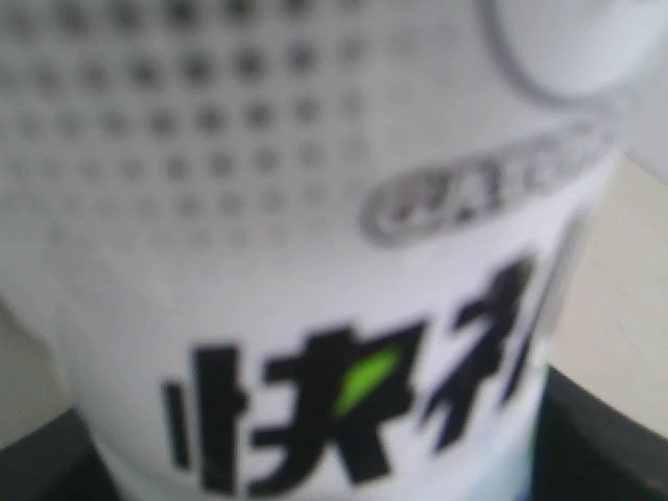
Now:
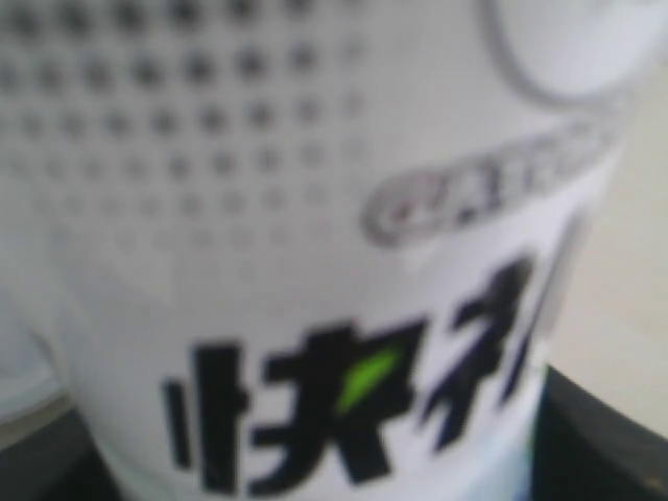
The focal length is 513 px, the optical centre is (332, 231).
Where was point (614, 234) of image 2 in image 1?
[658, 366]
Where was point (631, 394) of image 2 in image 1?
out of view
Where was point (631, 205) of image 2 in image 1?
out of view
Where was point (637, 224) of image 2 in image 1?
out of view
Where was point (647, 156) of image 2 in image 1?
out of view
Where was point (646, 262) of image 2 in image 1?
out of view
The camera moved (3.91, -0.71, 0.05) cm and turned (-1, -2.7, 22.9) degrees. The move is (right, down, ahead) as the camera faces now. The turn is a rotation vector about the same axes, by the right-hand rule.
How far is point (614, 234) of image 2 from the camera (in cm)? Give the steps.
Same point in image 1: (658, 366)
Lens distortion: small
With the camera's turn undone = (658, 366) rotated by (1, 2.7, -22.9) degrees = (718, 215)
Shift in x = 718 - 614 = 104 px
Pixels from centre = 718 - 332 = 386 px
Depth = (focal length * move right - pixels from centre * move ahead) / shift = (513 * 3.91 - 386 * 0.05) / 104 = (2005.83 - 19.3) / 104 = 1986.53 / 104 = 19.1 cm
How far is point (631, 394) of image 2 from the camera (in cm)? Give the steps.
Same point in image 1: out of view, so can't triangulate
Depth by eye: about 14.9 cm
